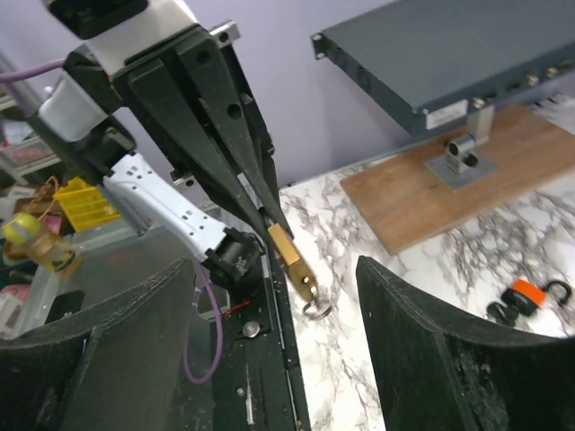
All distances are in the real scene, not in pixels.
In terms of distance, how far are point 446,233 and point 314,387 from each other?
0.352 m

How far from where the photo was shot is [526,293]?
0.507 meters

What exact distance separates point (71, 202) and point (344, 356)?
171.4cm

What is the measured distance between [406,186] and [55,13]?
25.84 inches

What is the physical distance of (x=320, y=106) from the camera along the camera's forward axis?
2.452 ft

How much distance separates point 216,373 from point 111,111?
0.433 m

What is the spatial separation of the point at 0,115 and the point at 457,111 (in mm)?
2511

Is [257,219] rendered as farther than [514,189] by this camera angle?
No

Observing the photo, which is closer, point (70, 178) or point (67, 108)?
point (67, 108)

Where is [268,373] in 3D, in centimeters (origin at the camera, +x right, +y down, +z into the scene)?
(-3.4, 24.8, 55.6)

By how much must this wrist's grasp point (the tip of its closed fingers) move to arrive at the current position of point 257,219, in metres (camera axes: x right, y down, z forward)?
(-0.013, -0.018, 0.056)

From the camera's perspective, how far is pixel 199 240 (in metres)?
0.549

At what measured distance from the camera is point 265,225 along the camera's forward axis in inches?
8.12

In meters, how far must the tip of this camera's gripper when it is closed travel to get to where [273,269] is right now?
0.548

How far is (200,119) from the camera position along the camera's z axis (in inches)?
8.06

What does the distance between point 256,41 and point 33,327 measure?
2.450 ft

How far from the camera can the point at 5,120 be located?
2.043 m

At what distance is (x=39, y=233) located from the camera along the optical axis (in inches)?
29.60

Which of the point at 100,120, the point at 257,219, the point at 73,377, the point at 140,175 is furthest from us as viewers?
the point at 140,175

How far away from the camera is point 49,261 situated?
788mm

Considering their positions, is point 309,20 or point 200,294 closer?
point 309,20

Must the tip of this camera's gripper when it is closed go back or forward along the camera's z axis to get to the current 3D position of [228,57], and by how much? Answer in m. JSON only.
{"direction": "forward", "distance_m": 0.066}

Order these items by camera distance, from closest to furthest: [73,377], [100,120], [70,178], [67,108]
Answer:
[73,377] → [67,108] → [100,120] → [70,178]

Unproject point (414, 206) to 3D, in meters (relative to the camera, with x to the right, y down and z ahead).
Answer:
(0.240, -0.020, 0.678)

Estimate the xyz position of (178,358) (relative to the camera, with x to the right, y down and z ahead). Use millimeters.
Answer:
(-39, 50, 123)

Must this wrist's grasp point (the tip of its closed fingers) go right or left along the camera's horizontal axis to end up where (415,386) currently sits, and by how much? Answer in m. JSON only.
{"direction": "right", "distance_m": 0.034}

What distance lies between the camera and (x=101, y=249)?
0.865 metres
